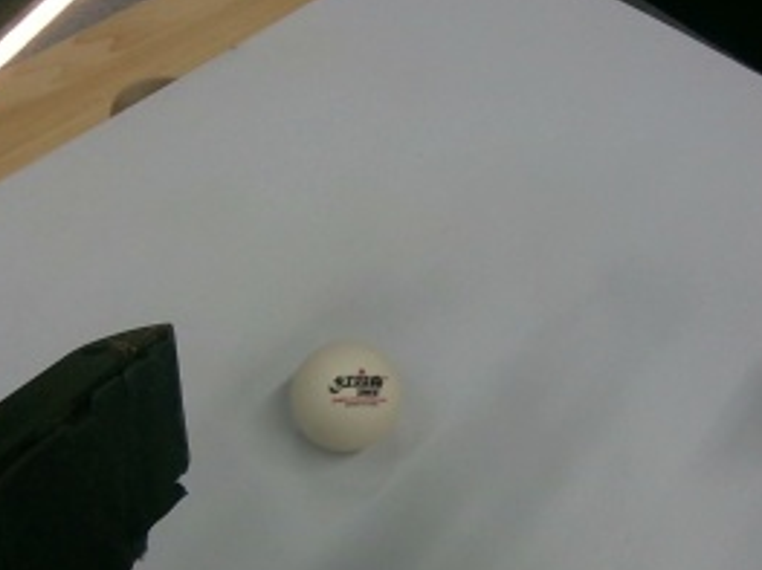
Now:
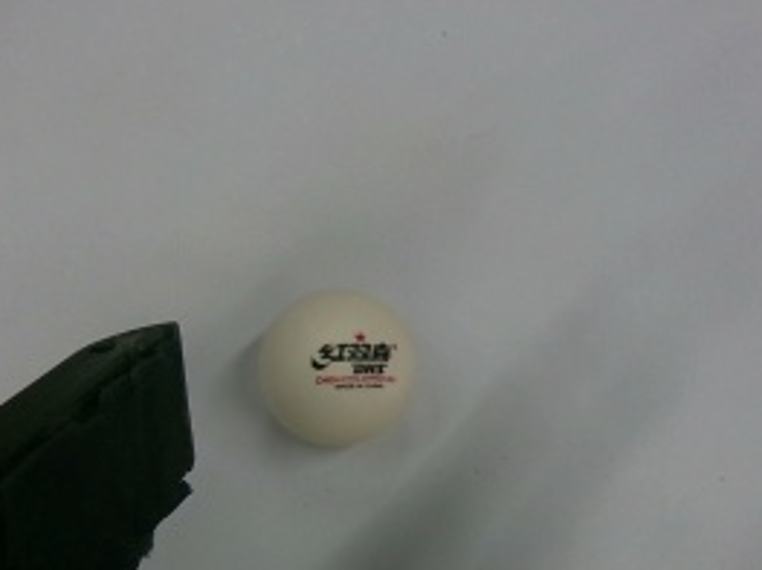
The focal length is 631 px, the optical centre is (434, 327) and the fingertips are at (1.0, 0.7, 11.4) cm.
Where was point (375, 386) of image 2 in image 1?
[372, 404]
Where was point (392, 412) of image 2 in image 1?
[386, 424]
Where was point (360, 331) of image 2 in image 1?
[362, 366]
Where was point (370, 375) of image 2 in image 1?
[368, 397]
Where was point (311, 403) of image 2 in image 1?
[328, 418]
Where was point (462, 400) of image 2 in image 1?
[442, 417]
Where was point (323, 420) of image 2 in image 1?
[336, 430]
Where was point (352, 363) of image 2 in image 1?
[356, 388]
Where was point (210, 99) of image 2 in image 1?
[248, 210]
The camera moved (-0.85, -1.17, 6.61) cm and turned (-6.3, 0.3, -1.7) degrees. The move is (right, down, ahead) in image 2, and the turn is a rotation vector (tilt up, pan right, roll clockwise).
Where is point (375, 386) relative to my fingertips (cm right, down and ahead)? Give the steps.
Match in image 1: (372, 404)
Lens distortion: small
With the camera's turn undone = (372, 404) rotated by (6.3, -0.3, 1.7) degrees = (368, 332)
Parallax in y = 332 - 386 = -54 px
Pixels from centre = 332 - 327 = 5 px
Depth = (focal length · move down - pixels from centre · move ahead) / parallax = (631 · (-1.17) - 5 · 6.61) / (-54) = (-738.27 - 33.05) / (-54) = -771.32 / (-54) = 14.3 cm
Right of the camera = (x - centre x) · depth / focal length = (375 - 434) · 14.3 / 631 = -1.3 cm
Down from the camera = (y - centre y) · depth / focal length = (386 - 327) · 14.3 / 631 = 1.3 cm
From the fingertips = (right, down, depth) - fingertips = (-1.3, 1.3, 14.3) - (1.0, 0.7, 11.4) = (-2.3, 0.6, 2.9) cm
If I closed now, would that point be between the fingertips? no
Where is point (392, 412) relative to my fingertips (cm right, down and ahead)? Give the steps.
Match in image 1: (386, 424)
Lens distortion: small
With the camera's turn undone = (386, 424) rotated by (6.3, -0.3, 1.7) degrees = (381, 352)
Parallax in y = 352 - 412 = -60 px
Pixels from centre = 352 - 327 = 25 px
Depth = (focal length · move down - pixels from centre · move ahead) / parallax = (631 · (-1.17) - 25 · 6.61) / (-60) = (-738.27 - 165.25) / (-60) = -903.52 / (-60) = 15.1 cm
Right of the camera = (x - centre x) · depth / focal length = (392 - 434) · 15.1 / 631 = -1.0 cm
Down from the camera = (y - centre y) · depth / focal length = (412 - 327) · 15.1 / 631 = 2.0 cm
From the fingertips = (right, down, depth) - fingertips = (-1.0, 2.0, 15.1) - (1.0, 0.7, 11.4) = (-2.0, 1.3, 3.7) cm
If I closed now, would that point be between the fingertips? no
